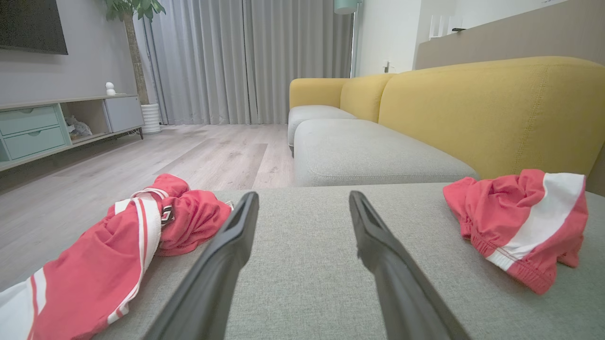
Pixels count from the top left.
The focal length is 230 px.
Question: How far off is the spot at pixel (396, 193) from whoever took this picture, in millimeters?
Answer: 446

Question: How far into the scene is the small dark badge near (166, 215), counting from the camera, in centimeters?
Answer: 26.8

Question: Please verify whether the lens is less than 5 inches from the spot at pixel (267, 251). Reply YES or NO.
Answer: NO

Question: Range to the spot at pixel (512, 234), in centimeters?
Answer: 23.5

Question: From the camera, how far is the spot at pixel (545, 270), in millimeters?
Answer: 208

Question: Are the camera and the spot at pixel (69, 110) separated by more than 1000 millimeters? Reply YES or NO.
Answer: YES

